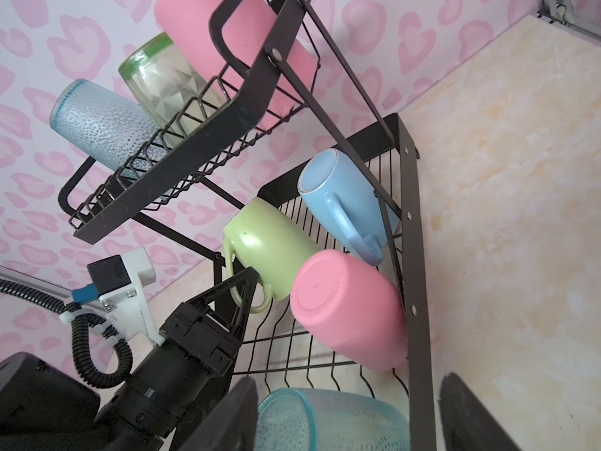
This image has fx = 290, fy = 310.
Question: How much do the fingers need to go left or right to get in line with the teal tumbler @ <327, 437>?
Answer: Left: 1.0cm

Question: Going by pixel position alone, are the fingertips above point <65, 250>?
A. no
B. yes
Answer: A

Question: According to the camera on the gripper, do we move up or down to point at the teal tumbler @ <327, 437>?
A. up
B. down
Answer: B

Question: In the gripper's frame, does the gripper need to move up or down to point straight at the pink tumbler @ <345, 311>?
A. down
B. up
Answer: A

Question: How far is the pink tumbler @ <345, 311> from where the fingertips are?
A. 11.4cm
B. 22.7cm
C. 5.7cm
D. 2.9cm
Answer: A

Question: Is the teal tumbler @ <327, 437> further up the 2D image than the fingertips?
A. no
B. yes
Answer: A

